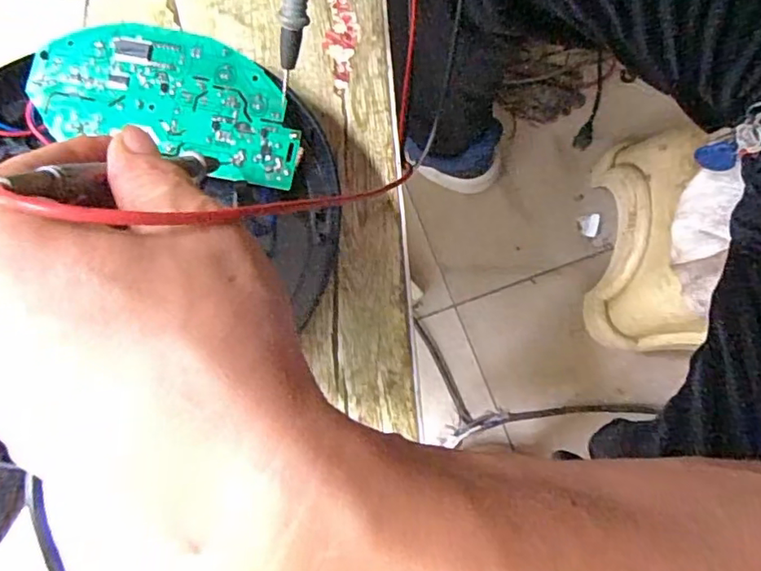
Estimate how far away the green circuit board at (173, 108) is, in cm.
29.8
